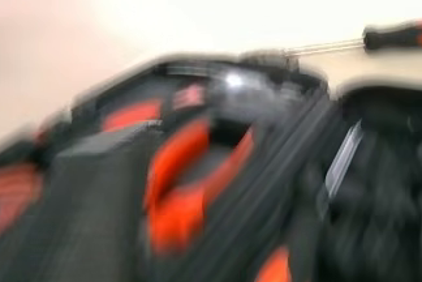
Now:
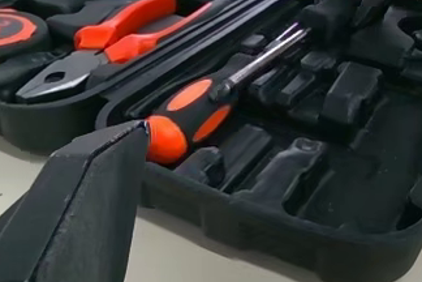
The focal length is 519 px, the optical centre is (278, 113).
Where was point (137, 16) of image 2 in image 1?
[171, 164]
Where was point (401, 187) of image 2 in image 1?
out of view
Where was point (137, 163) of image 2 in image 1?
on the gripper
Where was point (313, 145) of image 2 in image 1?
out of view
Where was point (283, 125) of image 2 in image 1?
out of view
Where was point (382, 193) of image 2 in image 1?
out of view
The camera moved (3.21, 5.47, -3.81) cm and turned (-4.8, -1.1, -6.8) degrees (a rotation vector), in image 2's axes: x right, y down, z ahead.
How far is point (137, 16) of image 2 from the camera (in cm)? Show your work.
In image 1: (171, 164)
Lens distortion: small
Corrected for the turn = (171, 164) rotated by (4.8, 1.1, 6.8) degrees = (179, 108)
Disparity in y = 108 - 16 = 92 px
Pixels from centre = 108 - 113 = -5 px
Depth = (focal length * move down - pixels from centre * move ahead) / disparity = (519 * 5.47 - (-5) * (-3.81)) / 92 = (2838.93 - 19.05) / 92 = 2819.88 / 92 = 30.7 cm
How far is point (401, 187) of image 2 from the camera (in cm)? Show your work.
In image 1: out of view, so can't triangulate
Depth: about 21.6 cm
